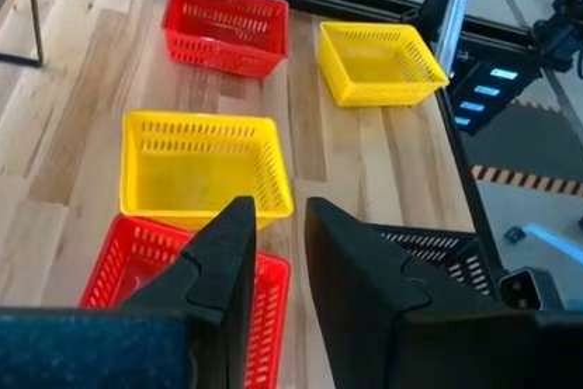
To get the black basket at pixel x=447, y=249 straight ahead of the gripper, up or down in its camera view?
down

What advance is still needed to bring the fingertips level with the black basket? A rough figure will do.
~31 cm

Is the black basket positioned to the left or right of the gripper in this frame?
right

